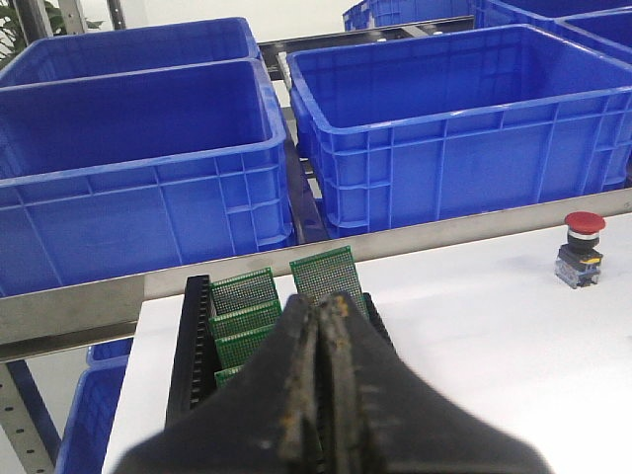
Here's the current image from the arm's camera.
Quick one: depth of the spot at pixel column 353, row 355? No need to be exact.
0.08 m, roughly.
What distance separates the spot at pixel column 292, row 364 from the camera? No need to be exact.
0.08 m, roughly.
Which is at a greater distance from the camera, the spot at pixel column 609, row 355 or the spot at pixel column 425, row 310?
That's the spot at pixel column 425, row 310.
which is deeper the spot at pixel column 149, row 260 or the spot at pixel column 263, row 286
That's the spot at pixel column 149, row 260.
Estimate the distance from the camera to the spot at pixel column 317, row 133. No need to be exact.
Approximately 0.58 m.
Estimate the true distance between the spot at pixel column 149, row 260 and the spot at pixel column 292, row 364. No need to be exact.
It's about 0.53 m.
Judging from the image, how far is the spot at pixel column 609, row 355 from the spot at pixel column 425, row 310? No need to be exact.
Roughly 0.17 m.
